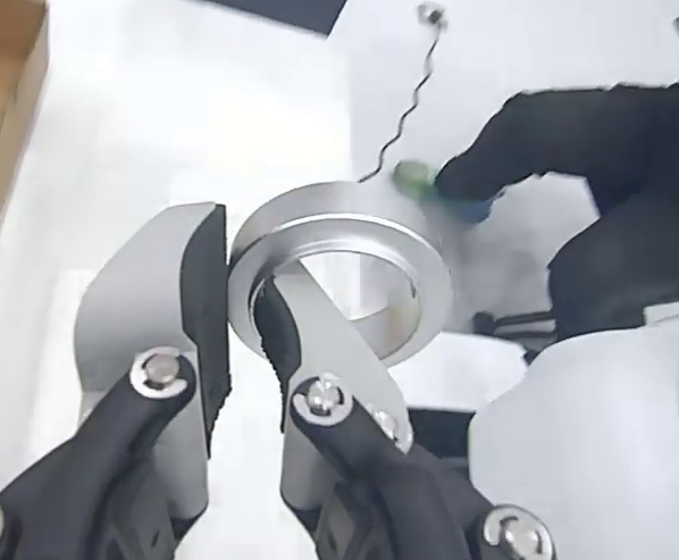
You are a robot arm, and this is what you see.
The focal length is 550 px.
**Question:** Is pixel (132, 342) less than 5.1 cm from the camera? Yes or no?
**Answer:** no

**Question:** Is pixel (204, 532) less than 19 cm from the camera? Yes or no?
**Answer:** no

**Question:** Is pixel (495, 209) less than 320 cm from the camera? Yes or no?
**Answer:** yes

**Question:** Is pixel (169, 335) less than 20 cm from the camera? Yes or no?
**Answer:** yes

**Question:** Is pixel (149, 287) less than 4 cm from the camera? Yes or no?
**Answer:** no

